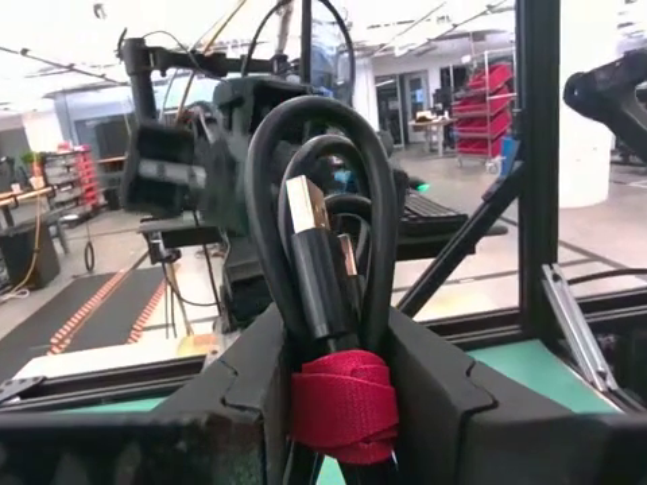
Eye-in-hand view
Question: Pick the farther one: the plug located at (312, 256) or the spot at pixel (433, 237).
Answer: The spot at pixel (433, 237) is farther.

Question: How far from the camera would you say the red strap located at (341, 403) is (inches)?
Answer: I'd say 3.2 in.

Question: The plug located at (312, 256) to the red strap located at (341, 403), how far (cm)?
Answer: ~3.0 cm

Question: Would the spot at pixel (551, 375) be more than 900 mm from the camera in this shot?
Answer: No.

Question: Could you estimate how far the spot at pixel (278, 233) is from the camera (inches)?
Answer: That's 3.7 in.

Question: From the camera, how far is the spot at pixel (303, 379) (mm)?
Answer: Roughly 85 mm from the viewpoint.

